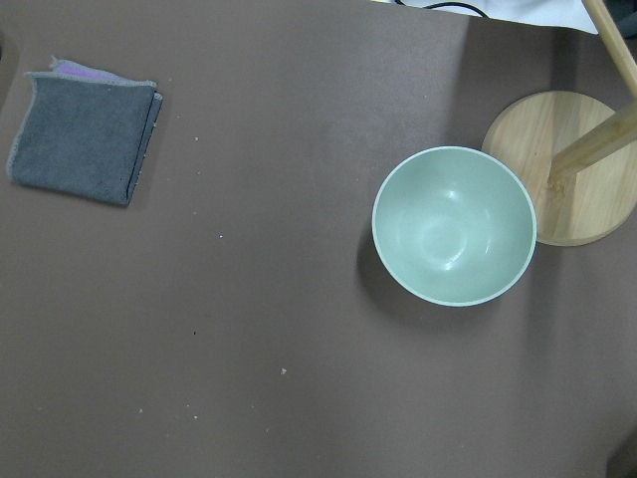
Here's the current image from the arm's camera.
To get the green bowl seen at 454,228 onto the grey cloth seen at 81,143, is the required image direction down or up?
up
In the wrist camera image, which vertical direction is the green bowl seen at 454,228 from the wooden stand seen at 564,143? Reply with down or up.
down
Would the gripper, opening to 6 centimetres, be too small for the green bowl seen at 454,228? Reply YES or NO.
YES
